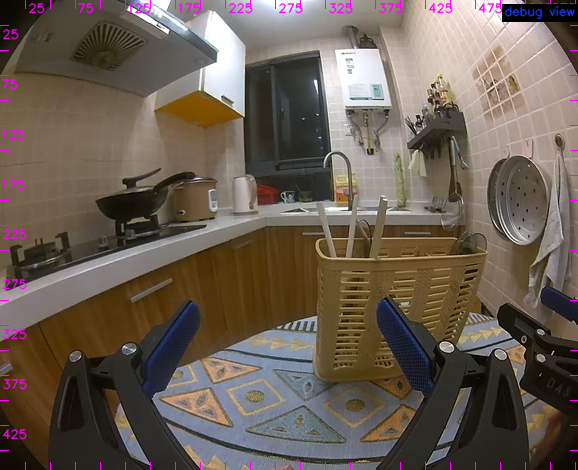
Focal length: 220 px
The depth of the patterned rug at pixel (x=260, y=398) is seven inches.
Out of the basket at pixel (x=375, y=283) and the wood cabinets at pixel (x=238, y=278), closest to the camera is the basket.
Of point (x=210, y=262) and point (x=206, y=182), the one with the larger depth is point (x=206, y=182).
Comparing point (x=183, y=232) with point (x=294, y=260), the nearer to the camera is point (x=183, y=232).
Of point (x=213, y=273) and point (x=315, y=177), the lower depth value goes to point (x=213, y=273).
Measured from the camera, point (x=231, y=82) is forty-five inches away.
